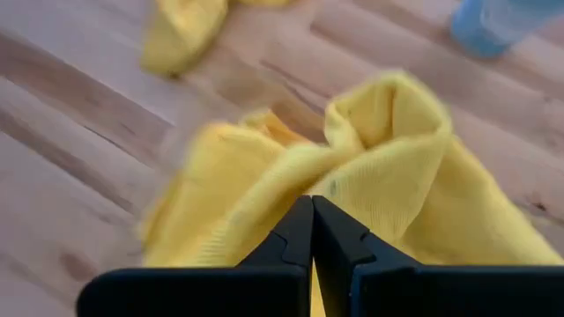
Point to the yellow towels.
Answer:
(263, 176)

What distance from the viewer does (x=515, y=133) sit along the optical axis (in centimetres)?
23.7

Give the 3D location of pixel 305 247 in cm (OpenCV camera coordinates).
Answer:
(0.4, 2.1, 6.7)

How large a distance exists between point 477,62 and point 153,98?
0.292m

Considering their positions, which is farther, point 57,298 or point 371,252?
point 57,298

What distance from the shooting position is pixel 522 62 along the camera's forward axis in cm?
24.4

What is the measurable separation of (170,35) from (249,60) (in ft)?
0.227

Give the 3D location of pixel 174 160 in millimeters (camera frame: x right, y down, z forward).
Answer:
(-100, 1, 258)

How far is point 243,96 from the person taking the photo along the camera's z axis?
0.260 m

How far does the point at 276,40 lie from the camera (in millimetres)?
264

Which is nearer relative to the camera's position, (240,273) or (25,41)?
(240,273)

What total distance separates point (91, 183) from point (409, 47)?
314 mm

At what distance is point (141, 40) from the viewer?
0.904 feet

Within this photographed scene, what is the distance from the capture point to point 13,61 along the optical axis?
0.285m

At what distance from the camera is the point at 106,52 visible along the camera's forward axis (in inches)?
10.92

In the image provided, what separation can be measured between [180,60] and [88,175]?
0.137 metres

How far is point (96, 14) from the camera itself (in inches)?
11.16

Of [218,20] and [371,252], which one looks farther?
[218,20]
